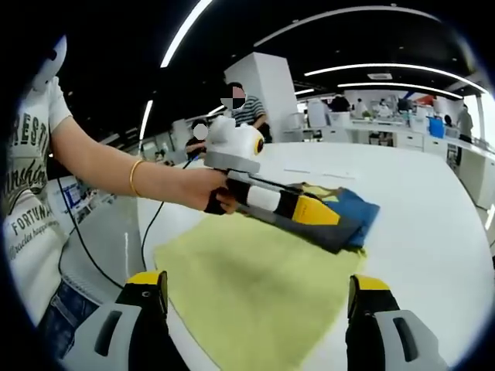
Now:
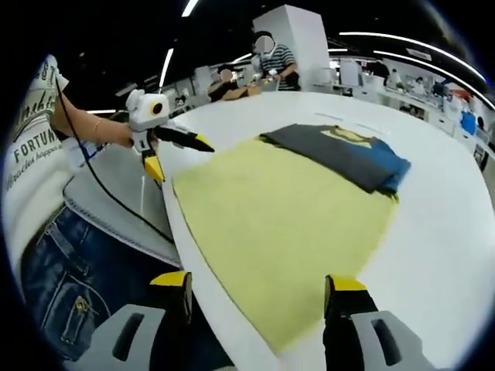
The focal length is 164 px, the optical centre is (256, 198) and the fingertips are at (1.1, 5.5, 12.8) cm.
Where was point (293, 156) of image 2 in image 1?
[260, 224]
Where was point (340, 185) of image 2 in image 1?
[306, 251]
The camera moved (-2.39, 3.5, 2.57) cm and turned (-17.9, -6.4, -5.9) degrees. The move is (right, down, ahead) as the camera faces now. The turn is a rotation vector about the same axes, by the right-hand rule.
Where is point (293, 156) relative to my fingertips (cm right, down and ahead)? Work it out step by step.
Match in image 1: (260, 224)
Lens distortion: too large to triangulate
Estimated depth ≈ 29.8 cm
Right of the camera ≈ 7.1 cm
Down from the camera ≈ -8.0 cm
Offset = (right, down, depth) - fingertips = (7.1, -8.0, 29.8) - (1.1, 5.5, 12.8) = (6.0, -13.5, 17.0) cm
Between the fingers? no
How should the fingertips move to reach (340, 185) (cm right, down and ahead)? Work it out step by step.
Match in image 1: (306, 251)
Lens distortion: too large to triangulate
Estimated depth ≈ 21.5 cm
Right of the camera ≈ 12.2 cm
Down from the camera ≈ -1.9 cm
Offset = (right, down, depth) - fingertips = (12.2, -1.9, 21.5) - (1.1, 5.5, 12.8) = (11.1, -7.4, 8.7) cm
Between the fingers? no
